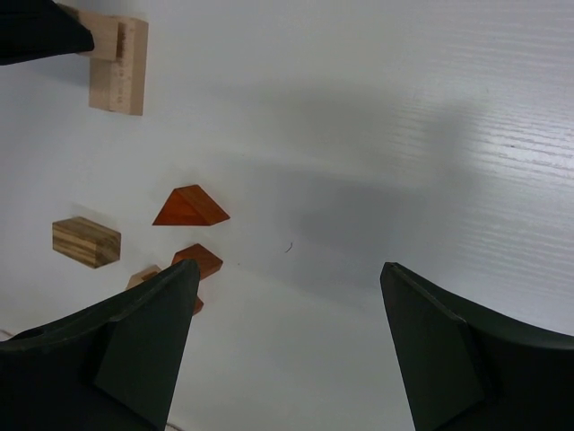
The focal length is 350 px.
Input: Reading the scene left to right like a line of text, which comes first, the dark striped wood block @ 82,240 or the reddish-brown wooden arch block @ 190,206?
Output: the dark striped wood block
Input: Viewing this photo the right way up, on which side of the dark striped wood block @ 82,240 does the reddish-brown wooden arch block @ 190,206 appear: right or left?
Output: right
